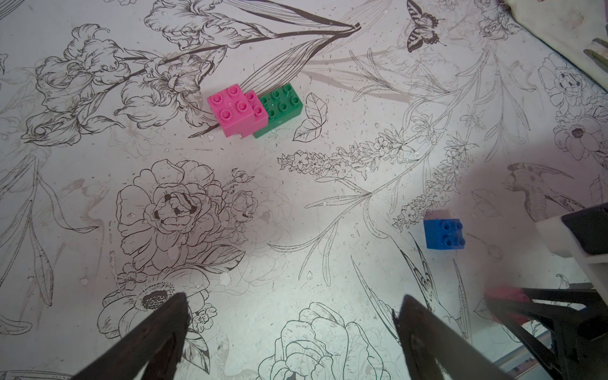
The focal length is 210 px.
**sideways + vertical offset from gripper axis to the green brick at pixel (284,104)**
left by 0.4in, then up by 2.3in

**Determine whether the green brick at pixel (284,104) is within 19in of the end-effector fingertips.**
yes

